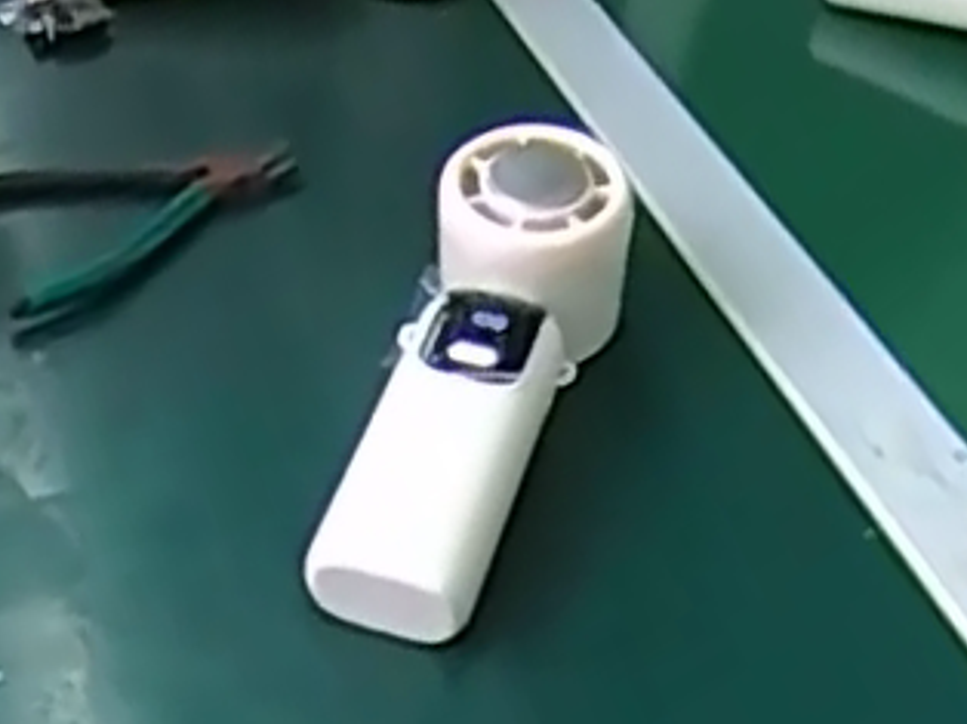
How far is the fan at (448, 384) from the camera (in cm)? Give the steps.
Edges: (569, 129), (391, 637)
True span ≈ 15.2 cm
Span in the image = √((569 - 391)² + (637 - 129)²) = 538 px
Focal length ≈ 1780 px
Distance = focal length · true span / span in the image = 1780 · 15.2 / 538 = 50.3 cm
